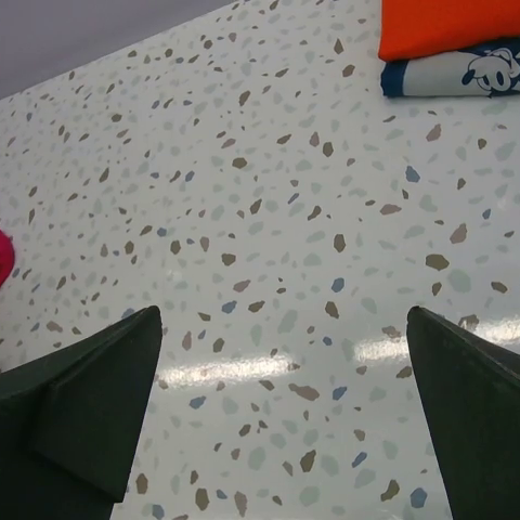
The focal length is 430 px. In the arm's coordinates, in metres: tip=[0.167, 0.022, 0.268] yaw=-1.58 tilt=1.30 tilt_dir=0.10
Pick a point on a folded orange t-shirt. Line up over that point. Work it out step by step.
Folded orange t-shirt: pixel (473, 22)
Spot straight below the gripper: (392, 396)
Offset right in the picture: about 0.120 m
Offset up in the picture: about 0.338 m
Picture right, in the arm's axes = (cos(yaw), sin(yaw)) = (cos(-1.58), sin(-1.58)) = (-0.009, -1.000)
Picture up, in the arm's axes = (-sin(yaw), cos(yaw)) = (1.000, -0.009)
Move = offset right * picture right + offset up * picture up = 0.120 * (-0.009, -1.000) + 0.338 * (1.000, -0.009) = (0.337, -0.123) m
Target = tip + move = (0.167, 0.022) + (0.337, -0.123) = (0.504, -0.101) m
Distance to move = sqrt(0.337^2 + (-0.123)^2) = 0.359 m
Lined up before the move (within 0.02 m)? 0.359 >= 0.02, so no
